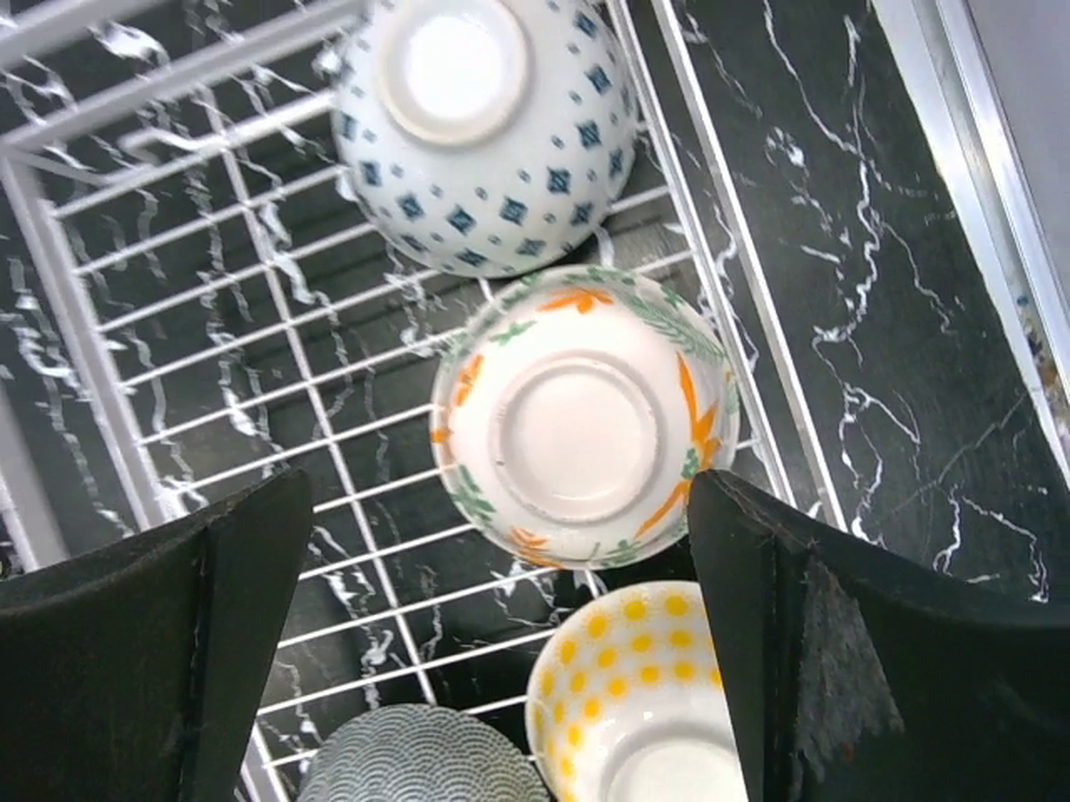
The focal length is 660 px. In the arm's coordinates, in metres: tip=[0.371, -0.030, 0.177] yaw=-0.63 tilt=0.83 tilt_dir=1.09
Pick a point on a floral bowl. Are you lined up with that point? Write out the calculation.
Floral bowl: at (489, 112)
Going straight down, the gripper lands at: (539, 444)
Gap right in the image ≈ -0.016 m
Gap up in the image ≈ 0.105 m
Image right, in the arm's axes = (cos(yaw), sin(yaw)) = (cos(-0.63), sin(-0.63)) = (0.808, -0.589)
Image up, in the arm's axes = (-sin(yaw), cos(yaw)) = (0.589, 0.808)
Move = gap right · image right + gap up · image up = -0.016 · (0.808, -0.589) + 0.105 · (0.589, 0.808) = (0.049, 0.094) m
Target = tip + move = (0.371, -0.030) + (0.049, 0.094) = (0.420, 0.064) m
Distance to move = √(0.049² + 0.094²) = 0.106 m
Lined up (within 0.02 m)? 0.106 ≥ 0.02, so no
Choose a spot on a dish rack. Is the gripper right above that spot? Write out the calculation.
Dish rack: at (194, 159)
Going straight down, the gripper lands at: (539, 444)
Gap right in the image ≈ -0.182 m
Gap up in the image ≈ 0.125 m
Image right, in the arm's axes = (cos(yaw), sin(yaw)) = (cos(-0.63), sin(-0.63)) = (0.808, -0.589)
Image up, in the arm's axes = (-sin(yaw), cos(yaw)) = (0.589, 0.808)
Move = gap right · image right + gap up · image up = -0.182 · (0.808, -0.589) + 0.125 · (0.589, 0.808) = (-0.073, 0.208) m
Target = tip + move = (0.371, -0.030) + (-0.073, 0.208) = (0.298, 0.178) m
Distance to move = √((-0.073)² + 0.208²) = 0.220 m
Lined up (within 0.02 m)? 0.220 ≥ 0.02, so no
